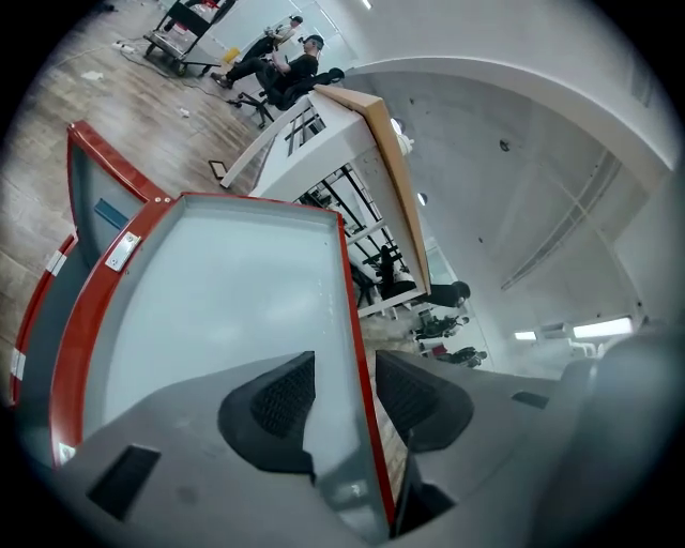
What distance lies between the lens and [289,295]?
106 mm

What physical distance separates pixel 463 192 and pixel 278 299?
18.303 ft

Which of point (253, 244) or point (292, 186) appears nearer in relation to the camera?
point (253, 244)

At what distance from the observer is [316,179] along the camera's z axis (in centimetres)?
24.4

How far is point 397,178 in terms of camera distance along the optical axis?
24.4 cm

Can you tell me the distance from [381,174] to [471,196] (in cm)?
513.6

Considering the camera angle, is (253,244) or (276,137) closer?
(253,244)

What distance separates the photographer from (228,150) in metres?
0.89

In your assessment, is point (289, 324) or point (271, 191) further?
point (271, 191)

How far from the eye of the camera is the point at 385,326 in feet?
8.09

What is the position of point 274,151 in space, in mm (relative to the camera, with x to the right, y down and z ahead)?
(-734, -1262, 1366)

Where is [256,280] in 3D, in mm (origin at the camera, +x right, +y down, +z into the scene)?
(-61, 5, 103)

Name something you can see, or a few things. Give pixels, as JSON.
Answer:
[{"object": "small silver latch plate", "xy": [123, 250]}]

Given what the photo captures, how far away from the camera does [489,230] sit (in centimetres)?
350.9

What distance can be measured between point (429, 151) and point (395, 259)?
495.1 cm

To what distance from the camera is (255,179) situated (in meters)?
1.07

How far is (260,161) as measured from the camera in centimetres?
122.9

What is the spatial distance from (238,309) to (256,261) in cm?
3.6
